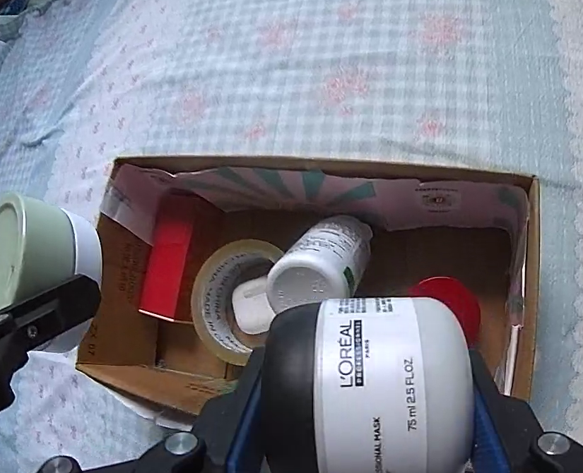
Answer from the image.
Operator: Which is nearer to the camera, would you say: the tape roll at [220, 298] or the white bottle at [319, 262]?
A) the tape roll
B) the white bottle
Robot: B
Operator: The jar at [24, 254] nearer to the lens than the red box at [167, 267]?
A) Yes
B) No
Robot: A
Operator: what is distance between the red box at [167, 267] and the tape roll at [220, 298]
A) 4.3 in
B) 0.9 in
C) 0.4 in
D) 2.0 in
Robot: D
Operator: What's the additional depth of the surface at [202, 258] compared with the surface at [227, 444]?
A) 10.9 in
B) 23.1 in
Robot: A
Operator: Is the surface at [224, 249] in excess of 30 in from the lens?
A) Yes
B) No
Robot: B
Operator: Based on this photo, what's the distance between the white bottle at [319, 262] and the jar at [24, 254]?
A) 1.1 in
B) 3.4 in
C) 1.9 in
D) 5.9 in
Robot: D
